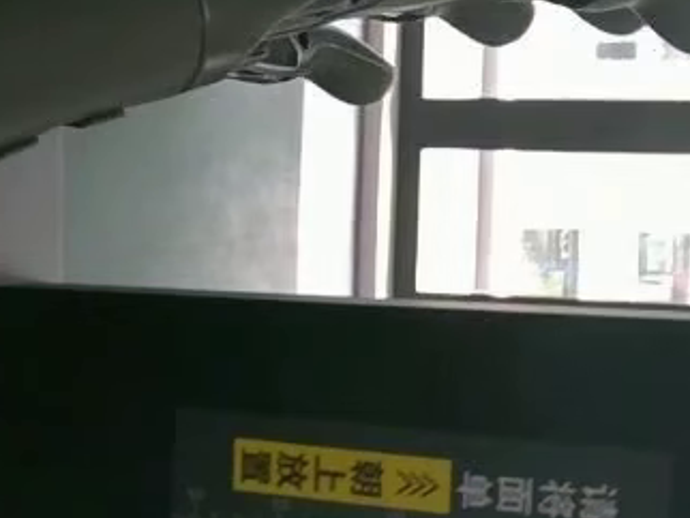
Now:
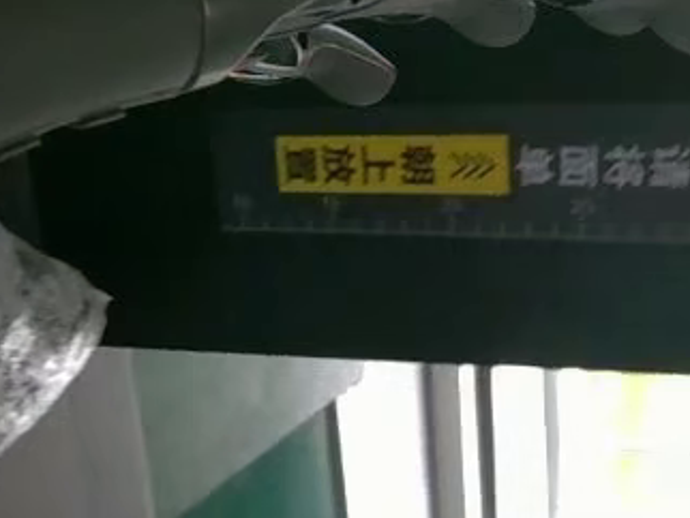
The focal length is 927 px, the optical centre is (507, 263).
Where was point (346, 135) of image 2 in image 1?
[301, 445]
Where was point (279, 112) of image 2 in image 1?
[240, 416]
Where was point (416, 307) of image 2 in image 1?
out of view
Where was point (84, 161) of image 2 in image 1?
[45, 440]
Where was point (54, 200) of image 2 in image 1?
[9, 473]
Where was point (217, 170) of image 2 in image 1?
[174, 461]
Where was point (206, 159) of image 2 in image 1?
[165, 450]
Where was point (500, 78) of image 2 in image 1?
[448, 407]
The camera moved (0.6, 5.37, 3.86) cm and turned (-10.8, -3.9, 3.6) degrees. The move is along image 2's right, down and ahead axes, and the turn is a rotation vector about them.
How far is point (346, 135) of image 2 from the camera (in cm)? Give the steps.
Same point in image 1: (301, 445)
Lens distortion: small
With the camera's turn undone = (301, 445) rotated by (10.8, 3.9, -3.6) degrees = (376, 277)
Disparity in y = 277 - 135 = 142 px
Pixels from centre = 277 - 263 = 14 px
Depth = (focal length * move down - pixels from centre * move ahead) / disparity = (927 * 5.37 - 14 * 3.86) / 142 = (4977.99 - 54.04) / 142 = 4923.95 / 142 = 34.7 cm
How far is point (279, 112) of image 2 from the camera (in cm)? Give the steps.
Same point in image 1: (240, 416)
Lens distortion: small
With the camera's turn undone = (240, 416) rotated by (10.8, 3.9, -3.6) degrees = (315, 253)
Disparity in y = 253 - 112 = 141 px
Pixels from centre = 253 - 263 = -10 px
Depth = (focal length * move down - pixels from centre * move ahead) / disparity = (927 * 5.37 - (-10) * 3.86) / 141 = (4977.99 - (-38.6)) / 141 = 5016.59 / 141 = 35.6 cm
